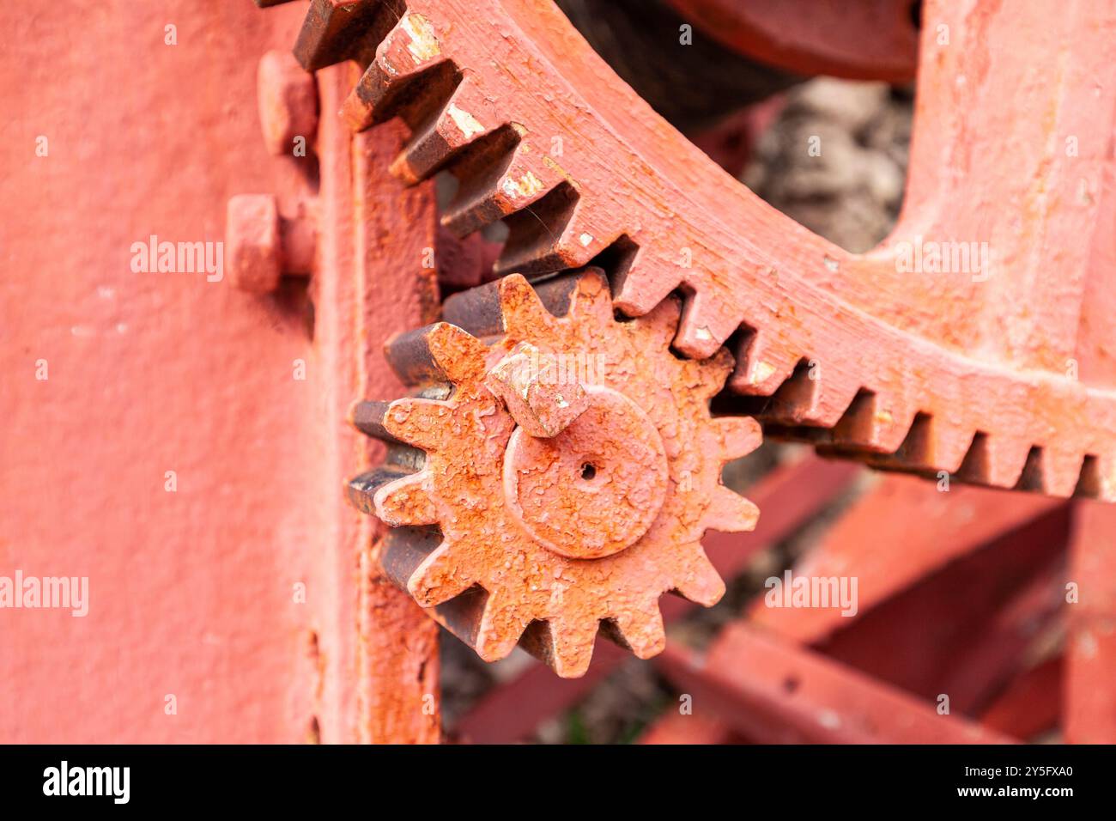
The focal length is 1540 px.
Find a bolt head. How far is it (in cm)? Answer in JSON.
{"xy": [253, 242], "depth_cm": 57.3}
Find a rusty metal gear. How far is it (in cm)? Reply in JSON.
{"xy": [561, 477], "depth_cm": 51.0}
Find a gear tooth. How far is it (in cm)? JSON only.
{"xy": [501, 189], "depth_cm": 50.9}
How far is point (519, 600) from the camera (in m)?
0.513
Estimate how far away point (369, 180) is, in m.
0.565
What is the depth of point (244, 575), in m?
0.601
